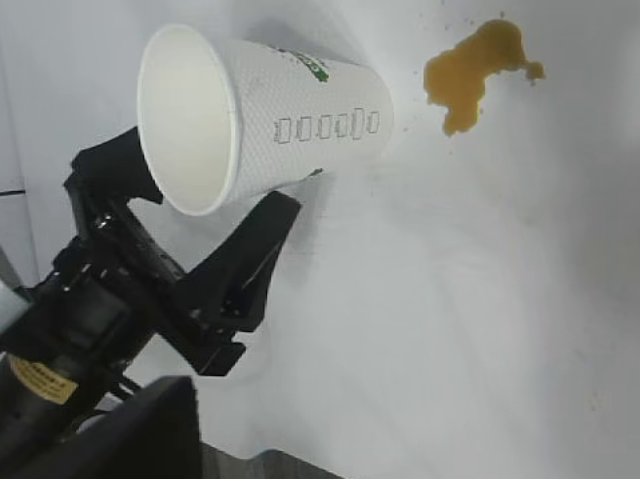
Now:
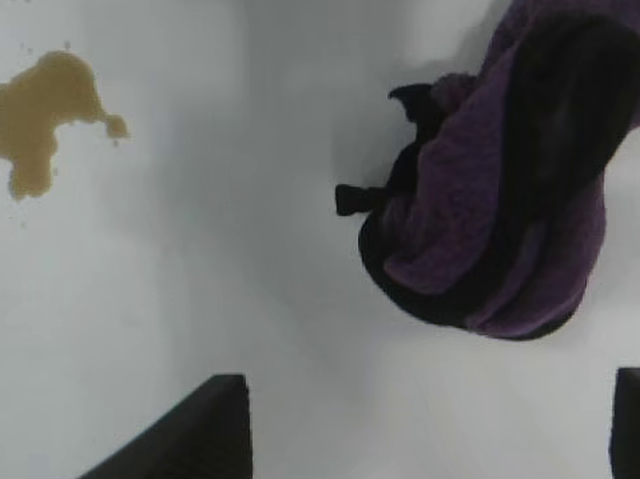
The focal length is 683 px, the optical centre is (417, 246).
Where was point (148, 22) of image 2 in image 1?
out of view
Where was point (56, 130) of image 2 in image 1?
[486, 79]
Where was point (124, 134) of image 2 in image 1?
[541, 75]
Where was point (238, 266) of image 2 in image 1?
[628, 172]
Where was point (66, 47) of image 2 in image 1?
[501, 16]
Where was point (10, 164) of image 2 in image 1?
[446, 109]
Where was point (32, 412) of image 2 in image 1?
[441, 302]
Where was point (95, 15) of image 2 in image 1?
out of view
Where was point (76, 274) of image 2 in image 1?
[489, 190]
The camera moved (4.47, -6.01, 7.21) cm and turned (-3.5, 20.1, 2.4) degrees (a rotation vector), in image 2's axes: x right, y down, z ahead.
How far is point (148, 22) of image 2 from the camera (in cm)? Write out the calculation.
In image 1: out of view, so can't triangulate
Depth by eye ~ 23.2 cm
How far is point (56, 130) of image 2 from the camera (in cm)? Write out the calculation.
In image 1: (486, 79)
Lens distortion: small
Corrected for the turn = (486, 79) rotated by (3.5, -20.1, -2.4) degrees = (233, 30)
Disparity in x = 233 - 56 = 177 px
Pixels from centre = 233 - 417 = -184 px
Depth = (focal length * move right - pixels from centre * move ahead) / disparity = (683 * 4.47 - (-184) * 7.21) / 177 = (3053.01 - (-1326.64)) / 177 = 4379.65 / 177 = 24.7 cm
